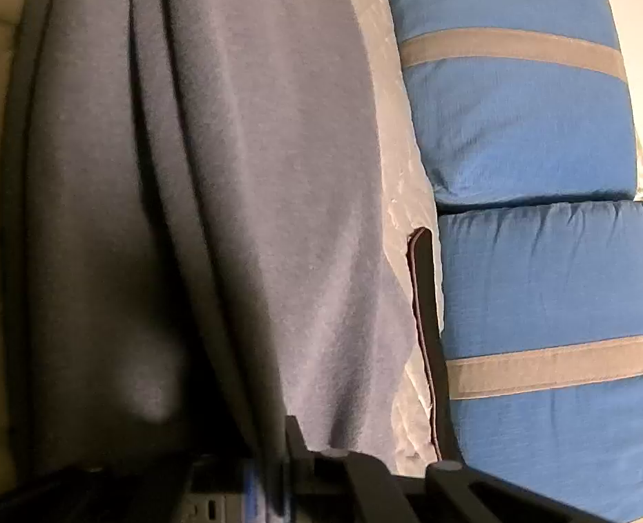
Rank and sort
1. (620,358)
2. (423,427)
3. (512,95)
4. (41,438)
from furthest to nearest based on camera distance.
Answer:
(512,95), (620,358), (423,427), (41,438)

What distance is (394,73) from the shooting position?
56.1 centimetres

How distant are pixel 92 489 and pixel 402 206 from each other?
418 mm

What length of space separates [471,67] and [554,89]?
10.9 cm

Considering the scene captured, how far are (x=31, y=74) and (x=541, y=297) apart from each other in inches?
20.77

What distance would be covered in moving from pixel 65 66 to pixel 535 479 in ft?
1.794

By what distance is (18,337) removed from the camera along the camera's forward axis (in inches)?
3.72

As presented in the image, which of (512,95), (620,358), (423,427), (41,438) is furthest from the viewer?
(512,95)

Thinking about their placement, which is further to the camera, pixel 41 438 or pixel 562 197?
pixel 562 197

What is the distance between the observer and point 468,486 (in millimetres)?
80

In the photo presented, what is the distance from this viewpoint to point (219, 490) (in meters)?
0.091

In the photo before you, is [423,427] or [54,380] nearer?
[54,380]

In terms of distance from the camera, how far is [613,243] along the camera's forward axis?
1.742 ft

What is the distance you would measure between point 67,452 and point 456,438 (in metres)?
0.482

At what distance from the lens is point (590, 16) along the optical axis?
574 mm

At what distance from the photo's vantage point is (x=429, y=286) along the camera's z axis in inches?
19.00

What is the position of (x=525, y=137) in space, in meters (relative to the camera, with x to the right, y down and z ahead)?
(0.242, -0.148, 0.562)

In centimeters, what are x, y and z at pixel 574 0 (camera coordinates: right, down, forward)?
(35.0, -35.8, 57.4)

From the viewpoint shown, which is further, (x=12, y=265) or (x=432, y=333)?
(x=432, y=333)

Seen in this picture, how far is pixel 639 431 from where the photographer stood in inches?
18.85

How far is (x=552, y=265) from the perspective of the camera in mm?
530

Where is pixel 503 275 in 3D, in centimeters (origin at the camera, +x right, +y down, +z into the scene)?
(19.9, 1.3, 53.7)

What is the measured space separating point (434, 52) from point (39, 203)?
1.920 feet
